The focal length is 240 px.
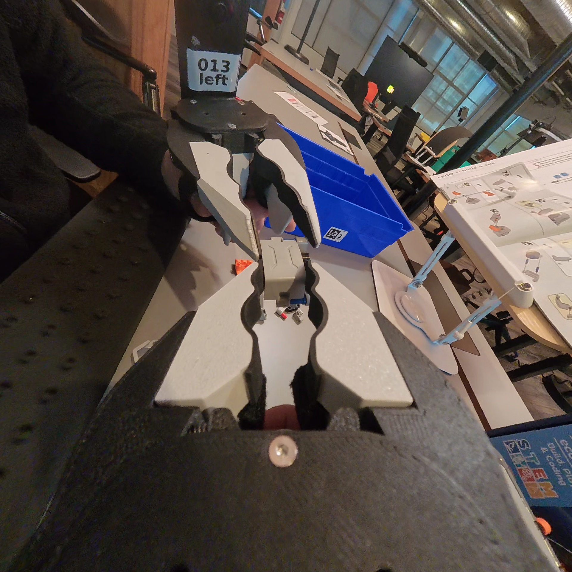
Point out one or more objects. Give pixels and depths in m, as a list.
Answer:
- tabletop [334,256]: 0.471 m

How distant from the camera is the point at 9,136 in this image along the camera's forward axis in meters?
0.20

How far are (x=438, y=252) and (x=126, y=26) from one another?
727mm

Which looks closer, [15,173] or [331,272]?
[15,173]

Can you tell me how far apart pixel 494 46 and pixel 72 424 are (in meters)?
7.57

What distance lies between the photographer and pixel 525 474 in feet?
0.80

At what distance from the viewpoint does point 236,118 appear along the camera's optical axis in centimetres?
19.2

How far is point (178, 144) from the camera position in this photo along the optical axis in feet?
0.54

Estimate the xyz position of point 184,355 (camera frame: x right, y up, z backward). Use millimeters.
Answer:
(-31, -22, -74)

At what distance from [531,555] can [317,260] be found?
0.41 m

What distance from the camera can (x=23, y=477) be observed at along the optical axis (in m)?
0.13

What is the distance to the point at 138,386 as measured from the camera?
0.07 meters

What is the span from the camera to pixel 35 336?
0.17m

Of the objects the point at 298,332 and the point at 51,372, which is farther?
the point at 298,332

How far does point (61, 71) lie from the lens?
25.9 centimetres

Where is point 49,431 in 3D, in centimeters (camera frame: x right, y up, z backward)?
(-14.6, -9.0, -14.8)

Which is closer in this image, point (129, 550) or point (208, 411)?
point (129, 550)

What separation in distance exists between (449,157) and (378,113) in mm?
2412
